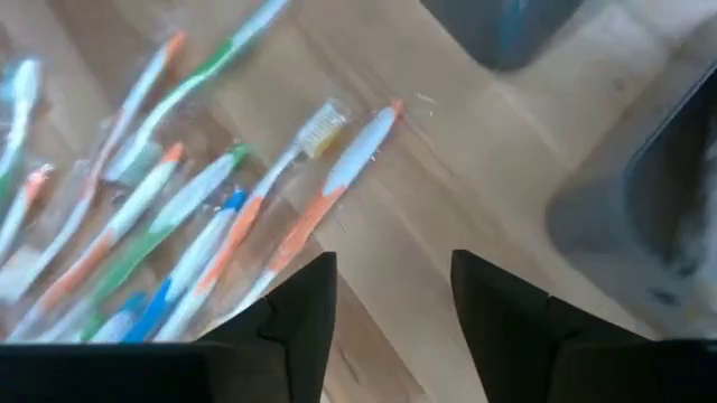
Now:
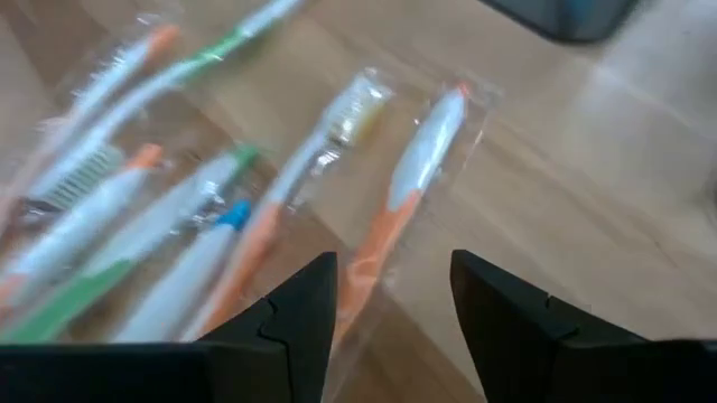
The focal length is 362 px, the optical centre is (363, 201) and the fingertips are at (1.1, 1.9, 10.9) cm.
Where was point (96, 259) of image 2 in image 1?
[155, 222]
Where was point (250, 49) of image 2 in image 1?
[243, 60]
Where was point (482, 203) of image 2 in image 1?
[389, 196]
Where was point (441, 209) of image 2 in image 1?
[361, 199]
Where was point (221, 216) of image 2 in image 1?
[226, 201]
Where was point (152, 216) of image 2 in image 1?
[184, 197]
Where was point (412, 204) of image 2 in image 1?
[338, 193]
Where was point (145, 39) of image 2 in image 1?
[162, 49]
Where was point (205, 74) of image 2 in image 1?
[210, 83]
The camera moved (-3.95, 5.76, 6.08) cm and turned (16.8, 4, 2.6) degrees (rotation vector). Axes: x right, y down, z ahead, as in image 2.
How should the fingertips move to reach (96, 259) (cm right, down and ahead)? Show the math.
Same point in image 1: (155, 222)
Lens distortion: small
With the camera's turn undone = (155, 222) rotated by (-16.8, -4, -2.6) degrees = (108, 349)
Disparity in y = 349 - 259 = 90 px
Pixels from centre = 349 - 201 = 148 px
Depth = (focal length * move down - pixels from centre * move ahead) / disparity = (362 * 5.76 - 148 * 6.08) / 90 = (2085.12 - 899.84) / 90 = 1185.28 / 90 = 13.2 cm
Right of the camera ~ -9.9 cm
Down from the camera ~ 2.1 cm
From the fingertips = (right, down, depth) - fingertips = (-9.9, 2.1, 13.2) - (1.1, 1.9, 10.9) = (-11.0, 0.2, 2.3) cm
Would the fingertips close on that exact spot? no
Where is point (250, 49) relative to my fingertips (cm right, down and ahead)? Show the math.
Same point in image 1: (243, 60)
Lens distortion: small
With the camera's turn undone = (243, 60) rotated by (-16.8, -4, -2.6) degrees = (219, 176)
Disparity in y = 176 - 49 = 127 px
Pixels from centre = 176 - 201 = -25 px
Depth = (focal length * move down - pixels from centre * move ahead) / disparity = (362 * 5.76 - (-25) * 6.08) / 127 = (2085.12 - (-152)) / 127 = 2237.12 / 127 = 17.6 cm
Right of the camera = (x - centre x) * depth / focal length = (250 - 363) * 17.6 / 362 = -5.5 cm
Down from the camera = (y - centre y) * depth / focal length = (49 - 201) * 17.6 / 362 = -7.4 cm
From the fingertips = (right, down, depth) - fingertips = (-5.5, -7.4, 17.6) - (1.1, 1.9, 10.9) = (-6.6, -9.3, 6.7) cm
Would the fingertips close on that exact spot? no
